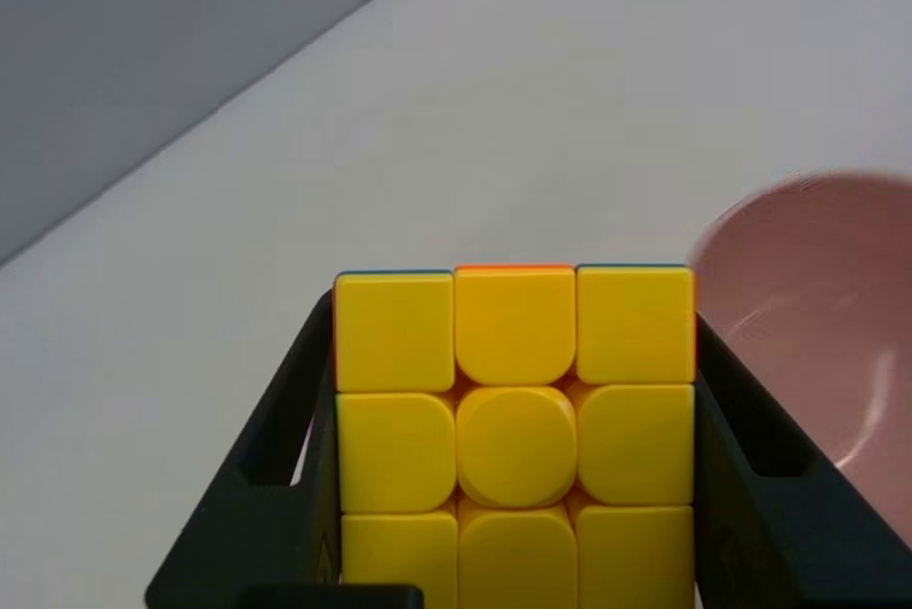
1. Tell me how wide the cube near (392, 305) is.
2.0cm
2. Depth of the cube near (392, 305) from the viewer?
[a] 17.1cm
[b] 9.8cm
[b]
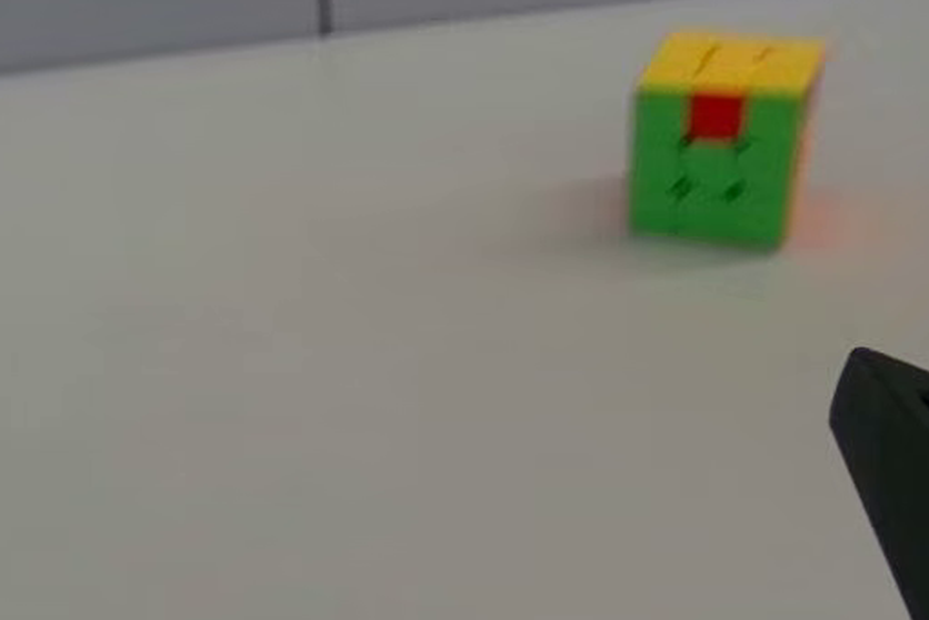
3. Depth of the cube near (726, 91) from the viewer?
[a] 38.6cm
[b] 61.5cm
[a]
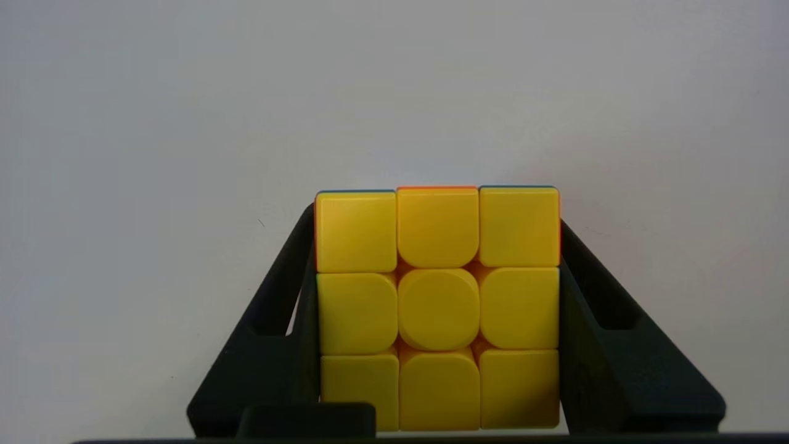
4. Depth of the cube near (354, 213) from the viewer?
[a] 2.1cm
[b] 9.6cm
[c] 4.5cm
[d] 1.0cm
[b]
